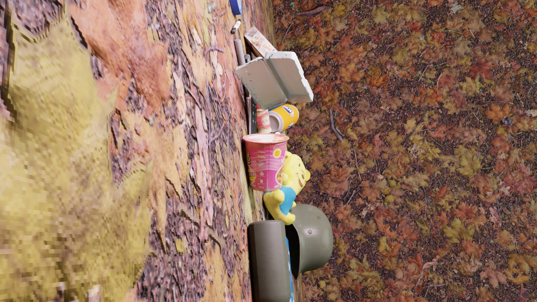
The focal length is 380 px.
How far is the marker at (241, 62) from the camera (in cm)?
89.4
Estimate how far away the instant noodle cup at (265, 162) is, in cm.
81.4
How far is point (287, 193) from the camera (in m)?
1.05
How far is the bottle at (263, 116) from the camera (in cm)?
107.2
